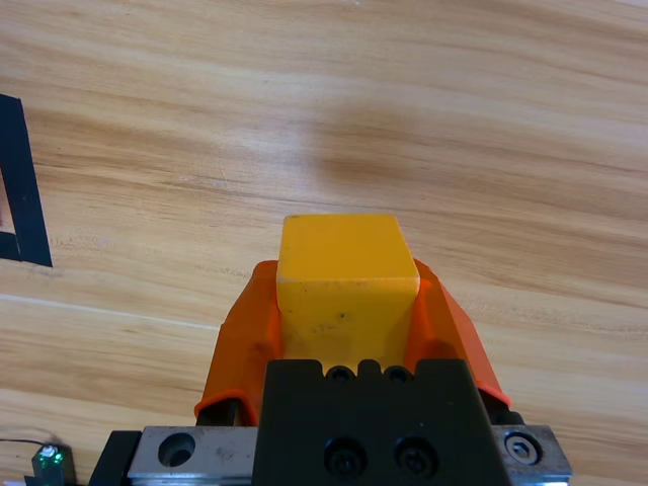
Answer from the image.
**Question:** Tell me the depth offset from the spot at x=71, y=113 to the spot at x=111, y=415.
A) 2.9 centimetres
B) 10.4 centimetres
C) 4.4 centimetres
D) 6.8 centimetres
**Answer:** B

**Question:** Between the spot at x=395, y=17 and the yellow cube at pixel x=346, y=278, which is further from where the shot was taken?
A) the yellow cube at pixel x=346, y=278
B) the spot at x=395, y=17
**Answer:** B

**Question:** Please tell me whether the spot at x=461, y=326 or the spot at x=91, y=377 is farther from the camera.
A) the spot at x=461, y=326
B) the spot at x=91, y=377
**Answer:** B

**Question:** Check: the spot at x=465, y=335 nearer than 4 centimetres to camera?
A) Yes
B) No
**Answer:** B

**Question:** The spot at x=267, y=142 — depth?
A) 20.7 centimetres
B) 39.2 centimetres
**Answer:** A

